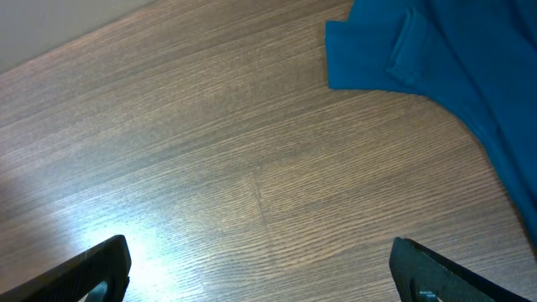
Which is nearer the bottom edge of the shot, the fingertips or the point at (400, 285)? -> the point at (400, 285)
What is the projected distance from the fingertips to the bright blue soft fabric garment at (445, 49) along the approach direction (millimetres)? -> 217 mm
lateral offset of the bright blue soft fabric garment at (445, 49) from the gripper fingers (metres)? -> right by 0.178 m
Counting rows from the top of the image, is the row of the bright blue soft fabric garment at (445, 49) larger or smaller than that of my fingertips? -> smaller
